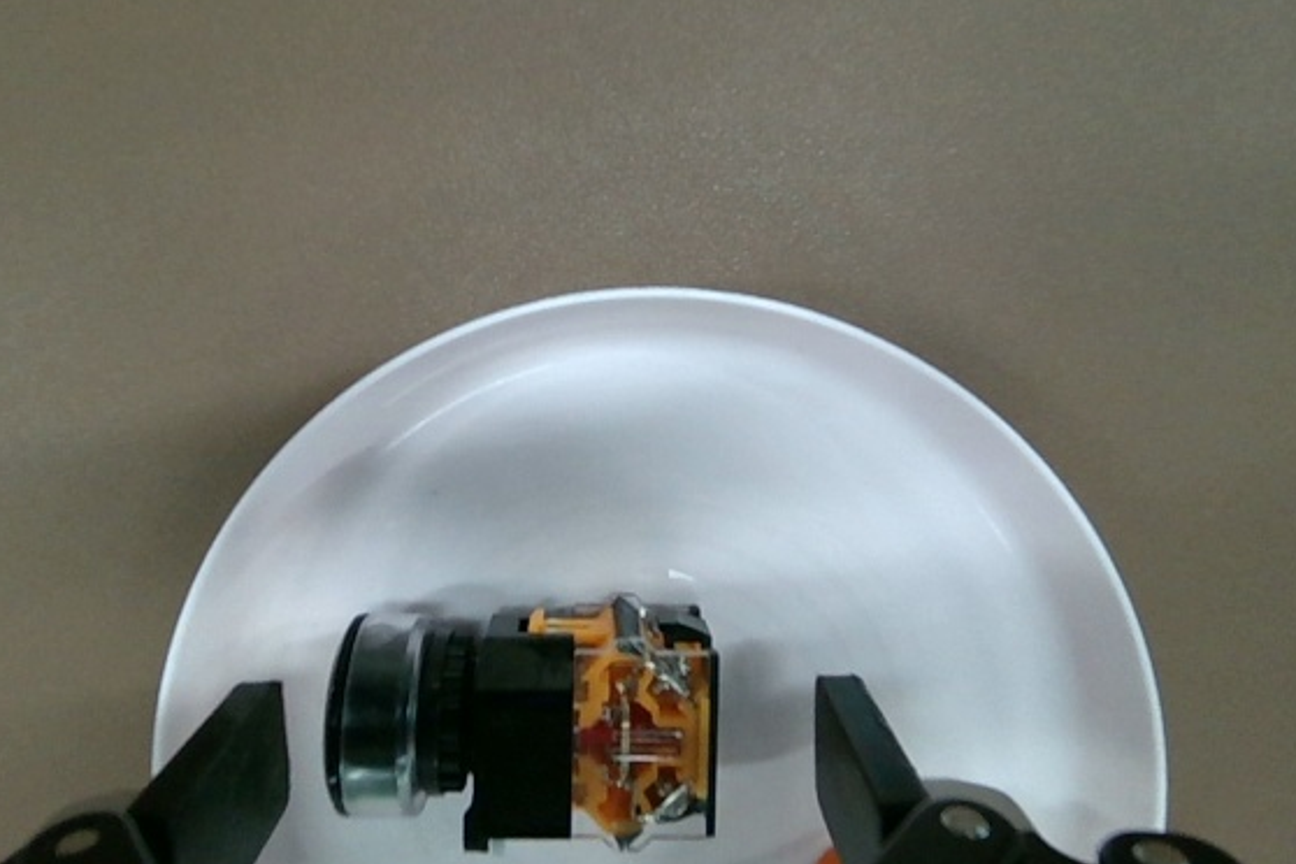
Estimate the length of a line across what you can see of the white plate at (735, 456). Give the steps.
Real size ~ 17.3 cm
Edges: (186, 606), (1129, 606)
Apparent size = 1129 - 186 = 943 px
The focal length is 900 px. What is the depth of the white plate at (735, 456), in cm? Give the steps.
Distance from the camera = focal length * real size / apparent size = 900 * 17.3 / 943 = 16.5 cm
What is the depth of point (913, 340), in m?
0.178
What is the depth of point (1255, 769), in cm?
18.1
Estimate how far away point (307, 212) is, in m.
0.178
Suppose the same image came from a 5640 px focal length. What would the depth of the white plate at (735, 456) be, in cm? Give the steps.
Distance from the camera = focal length * real size / apparent size = 5640 * 17.3 / 943 = 103.5 cm
